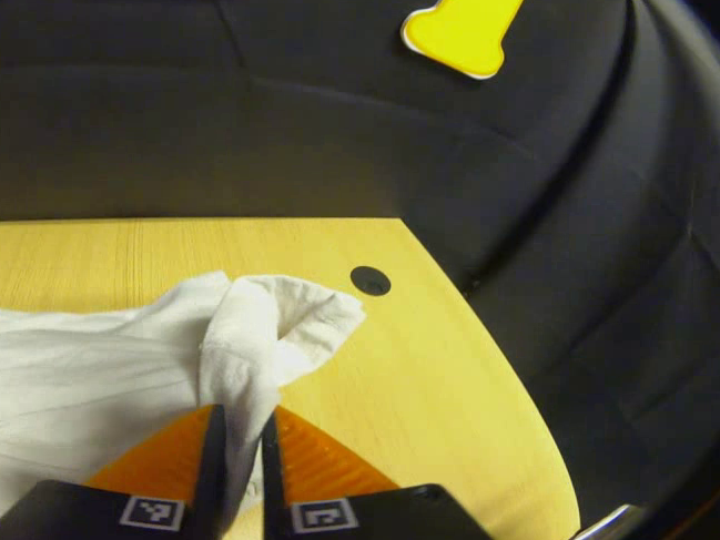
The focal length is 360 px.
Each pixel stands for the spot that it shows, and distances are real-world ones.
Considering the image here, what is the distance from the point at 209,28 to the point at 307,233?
12.85 inches

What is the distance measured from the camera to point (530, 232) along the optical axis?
0.597 m

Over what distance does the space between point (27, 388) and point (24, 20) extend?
31.9cm

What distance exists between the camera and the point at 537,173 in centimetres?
53.4

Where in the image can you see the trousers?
(61, 394)

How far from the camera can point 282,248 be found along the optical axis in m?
0.441

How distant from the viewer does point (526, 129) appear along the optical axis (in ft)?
1.464

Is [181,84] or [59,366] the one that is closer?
[59,366]

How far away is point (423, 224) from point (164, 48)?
47.2 centimetres

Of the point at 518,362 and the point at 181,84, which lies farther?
the point at 518,362

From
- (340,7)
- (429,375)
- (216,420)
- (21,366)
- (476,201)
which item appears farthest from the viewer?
(476,201)

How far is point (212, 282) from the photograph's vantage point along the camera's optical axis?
296 millimetres

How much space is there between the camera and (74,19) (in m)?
0.130

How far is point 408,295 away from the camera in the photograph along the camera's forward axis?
46.3cm

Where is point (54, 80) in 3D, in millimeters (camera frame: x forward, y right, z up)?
(165, -230, 178)

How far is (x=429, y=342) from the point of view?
41.2 cm

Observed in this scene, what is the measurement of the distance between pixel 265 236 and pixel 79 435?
34.9 cm

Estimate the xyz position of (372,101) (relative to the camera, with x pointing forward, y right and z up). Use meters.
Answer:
(0.330, 0.024, 0.193)
